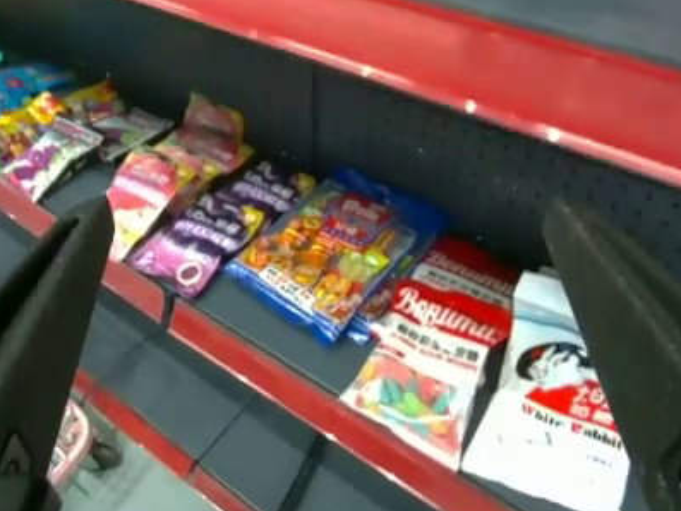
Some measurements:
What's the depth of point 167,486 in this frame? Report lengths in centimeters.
The depth is 104.1 cm.

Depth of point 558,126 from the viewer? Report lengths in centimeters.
It's roughly 25.7 cm from the lens.

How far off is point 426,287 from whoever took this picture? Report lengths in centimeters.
It's about 64.9 cm away.

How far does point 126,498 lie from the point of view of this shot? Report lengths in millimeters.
Roughly 1028 mm.

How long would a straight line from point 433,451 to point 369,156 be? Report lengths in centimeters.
About 38.5 cm, straight-line.

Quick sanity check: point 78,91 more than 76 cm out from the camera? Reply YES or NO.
YES

